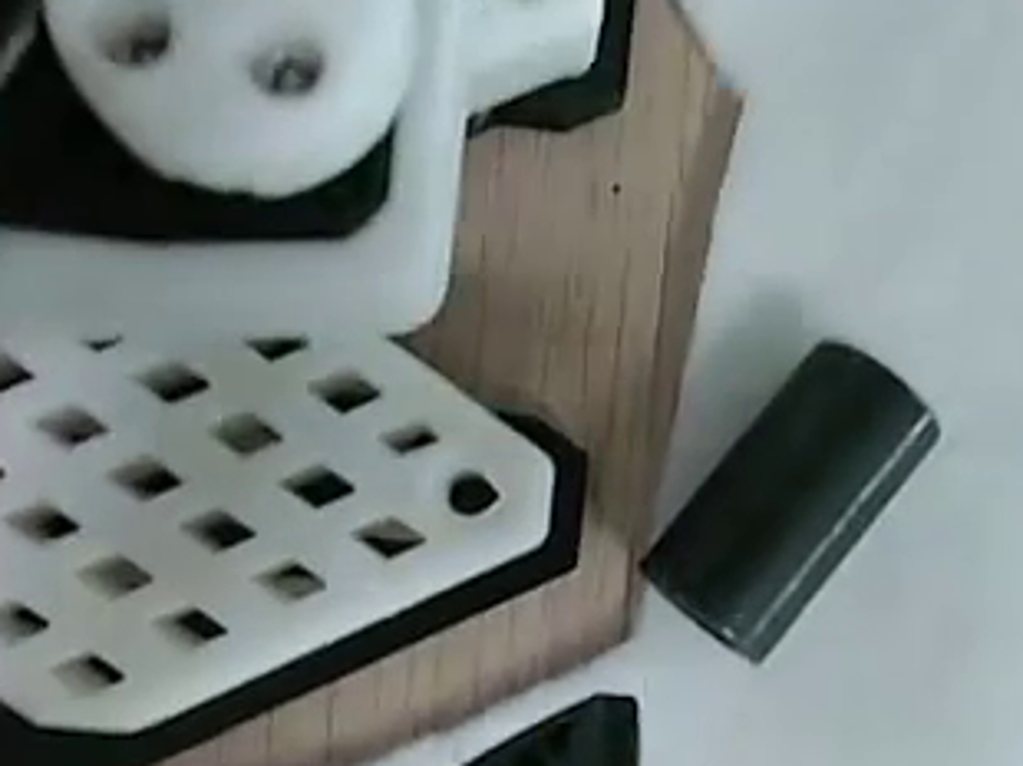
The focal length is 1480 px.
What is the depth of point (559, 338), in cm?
17.5
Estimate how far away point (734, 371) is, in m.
0.178
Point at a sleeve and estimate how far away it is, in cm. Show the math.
Pixel: (790, 500)
Edge pixels: (695, 619), (890, 374)
Span in pixels = √((890 - 695)² + (619 - 374)²) = 313 px
Real span ≈ 3.5 cm
Depth = focal length × real span / span in pixels = 1480 × 3.5 / 313 = 16.5 cm
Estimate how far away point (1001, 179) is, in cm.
18.3
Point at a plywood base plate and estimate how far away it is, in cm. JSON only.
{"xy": [615, 278], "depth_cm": 17.7}
